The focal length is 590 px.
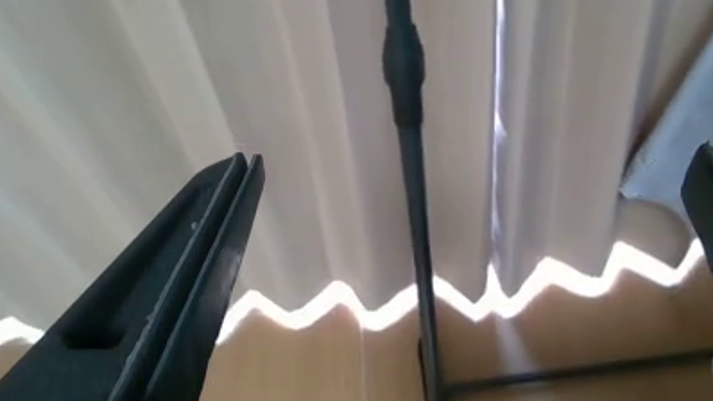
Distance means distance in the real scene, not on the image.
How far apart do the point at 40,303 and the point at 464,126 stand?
0.919m

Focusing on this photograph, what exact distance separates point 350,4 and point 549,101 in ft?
1.034

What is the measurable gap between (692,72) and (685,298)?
1.908ft

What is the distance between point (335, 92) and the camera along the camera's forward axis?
0.797 metres

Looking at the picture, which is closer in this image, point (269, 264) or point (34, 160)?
point (34, 160)

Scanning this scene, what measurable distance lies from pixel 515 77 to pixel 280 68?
308 mm

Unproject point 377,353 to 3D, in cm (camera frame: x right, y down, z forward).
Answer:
(4.6, 30.9, 119.1)

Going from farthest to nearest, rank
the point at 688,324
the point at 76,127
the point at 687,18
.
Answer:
the point at 688,324 > the point at 76,127 > the point at 687,18

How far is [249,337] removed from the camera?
127.0 cm

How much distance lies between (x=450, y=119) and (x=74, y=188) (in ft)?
1.944

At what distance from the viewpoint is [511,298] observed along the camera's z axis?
1.178m

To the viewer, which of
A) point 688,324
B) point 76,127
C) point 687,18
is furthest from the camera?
point 688,324

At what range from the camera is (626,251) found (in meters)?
1.098

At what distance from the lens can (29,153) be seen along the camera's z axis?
91.0cm

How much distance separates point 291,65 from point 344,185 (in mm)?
235

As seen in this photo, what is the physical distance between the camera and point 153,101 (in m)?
0.833

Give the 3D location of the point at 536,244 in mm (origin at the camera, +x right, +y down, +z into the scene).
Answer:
(340, 82, 1069)

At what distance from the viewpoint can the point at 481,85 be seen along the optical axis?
0.779 metres

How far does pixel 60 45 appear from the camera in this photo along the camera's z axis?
76.9 cm

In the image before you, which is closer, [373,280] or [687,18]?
[687,18]

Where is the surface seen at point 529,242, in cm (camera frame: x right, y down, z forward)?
(32.2, 7.7, 105.6)

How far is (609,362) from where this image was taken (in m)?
1.081

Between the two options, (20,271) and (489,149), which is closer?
(489,149)
